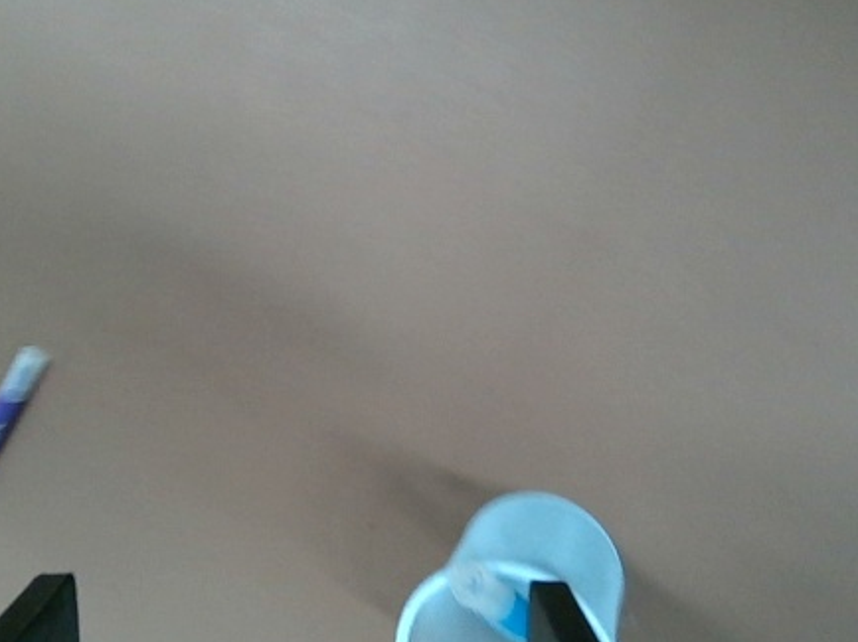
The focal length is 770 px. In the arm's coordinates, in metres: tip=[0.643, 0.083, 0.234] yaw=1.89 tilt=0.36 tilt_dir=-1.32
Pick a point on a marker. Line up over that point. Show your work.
Marker: pixel (28, 366)
Going straight down, the gripper lands at: (500, 396)
Error right in the picture ≈ -0.295 m
Error up in the picture ≈ 0.003 m
Picture right, in the arm's axes = (cos(yaw), sin(yaw)) = (cos(1.89), sin(1.89)) = (-0.314, 0.949)
Picture up, in the arm's axes = (-sin(yaw), cos(yaw)) = (-0.949, -0.314)
Move = error right · picture right + error up · picture up = -0.295 · (-0.314, 0.949) + 0.003 · (-0.949, -0.314) = (0.090, -0.281) m
Target = tip + move = (0.643, 0.083) + (0.090, -0.281) = (0.733, -0.198) m
Length of the move = √(0.090² + (-0.281)²) = 0.295 m
Already lined up (within 0.02 m)? 0.295 ≥ 0.02, so no
